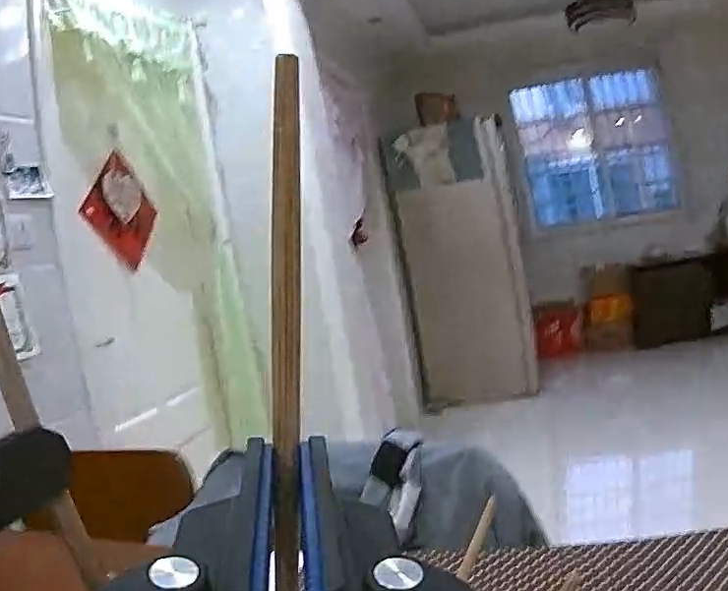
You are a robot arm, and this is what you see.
**Question:** How far are the surface at (38, 149) and the surface at (319, 174) from each other, in metres?
**Answer:** Around 1.18 metres

**Question:** So how far away from us is the surface at (319, 174) in this picture, in metres?
**Answer:** Around 2.36 metres

**Question:** What's the distance from my viewpoint to the surface at (266, 22), in metres?
**Answer:** Around 2.27 metres

**Question:** Measure the straight-line distance from the surface at (256, 59) to the surface at (476, 213). Use metres.
**Answer:** Around 1.80 metres

**Question:** Tell me which of the surface at (38, 149) and the surface at (256, 59) is more distant from the lens.
**Answer:** The surface at (256, 59)

**Question:** Check whether the distance from the camera to the surface at (476, 213) is below 1.5 metres. (Y/N)
**Answer:** N

